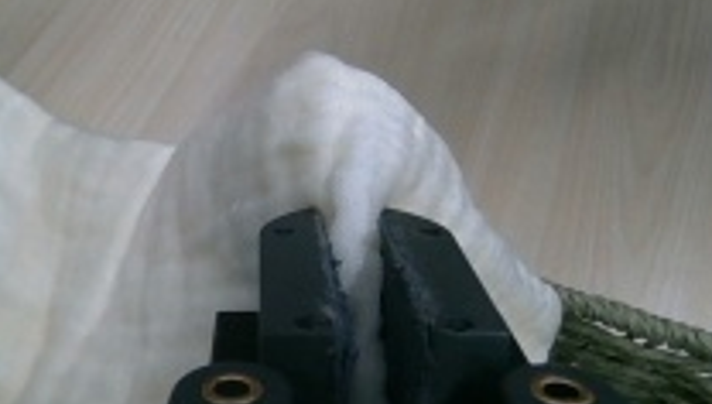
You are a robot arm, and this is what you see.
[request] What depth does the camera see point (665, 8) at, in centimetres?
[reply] 41
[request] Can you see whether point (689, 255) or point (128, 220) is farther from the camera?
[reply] point (689, 255)
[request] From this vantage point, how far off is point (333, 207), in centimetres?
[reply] 12
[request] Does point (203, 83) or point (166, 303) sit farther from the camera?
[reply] point (203, 83)
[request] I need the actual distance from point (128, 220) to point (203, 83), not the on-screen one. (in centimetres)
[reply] 21
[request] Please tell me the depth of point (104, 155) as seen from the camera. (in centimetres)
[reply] 16
